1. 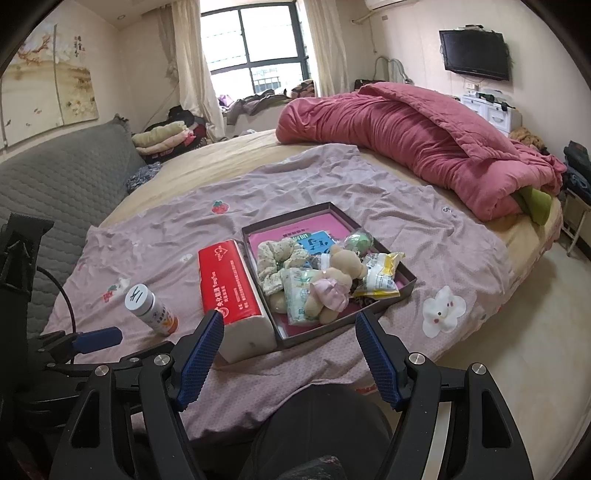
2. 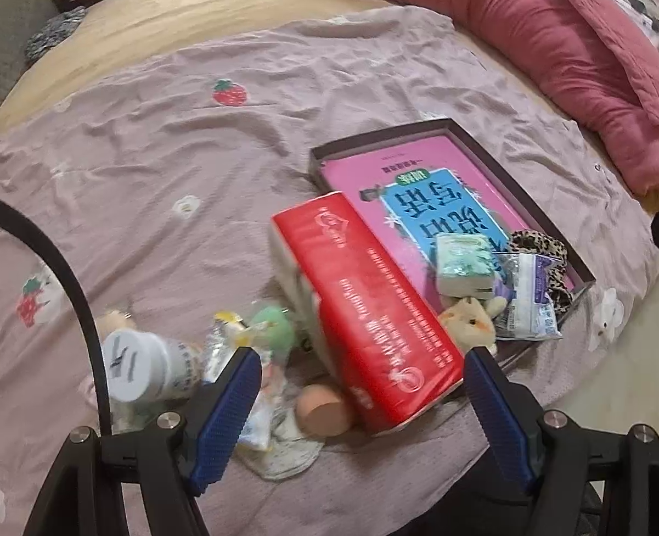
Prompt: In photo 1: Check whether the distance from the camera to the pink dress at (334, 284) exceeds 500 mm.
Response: nope

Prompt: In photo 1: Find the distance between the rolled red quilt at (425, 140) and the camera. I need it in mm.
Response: about 577 mm

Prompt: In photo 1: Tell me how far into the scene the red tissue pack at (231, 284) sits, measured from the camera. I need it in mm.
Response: about 300 mm

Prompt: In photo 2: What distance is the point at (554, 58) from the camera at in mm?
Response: about 505 mm

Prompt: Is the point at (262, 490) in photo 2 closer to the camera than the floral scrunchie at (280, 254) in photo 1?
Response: yep

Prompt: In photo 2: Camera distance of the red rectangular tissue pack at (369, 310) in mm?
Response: about 225 mm

